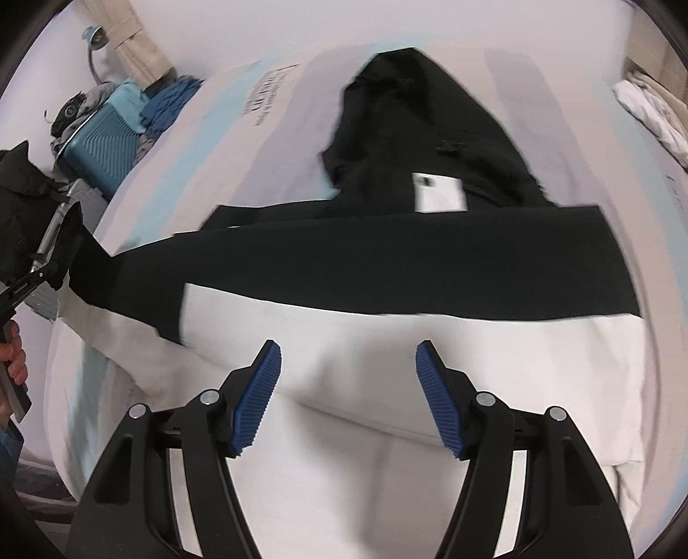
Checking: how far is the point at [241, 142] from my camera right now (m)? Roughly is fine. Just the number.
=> 0.43
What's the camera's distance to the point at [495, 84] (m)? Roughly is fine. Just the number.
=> 0.35
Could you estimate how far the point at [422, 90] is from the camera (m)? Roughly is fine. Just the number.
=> 0.29
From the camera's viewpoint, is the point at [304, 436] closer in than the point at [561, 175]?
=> Yep.
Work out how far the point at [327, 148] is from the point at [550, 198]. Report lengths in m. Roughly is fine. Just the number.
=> 0.29
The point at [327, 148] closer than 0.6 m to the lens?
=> Yep.
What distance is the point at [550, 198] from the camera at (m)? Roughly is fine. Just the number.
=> 0.24
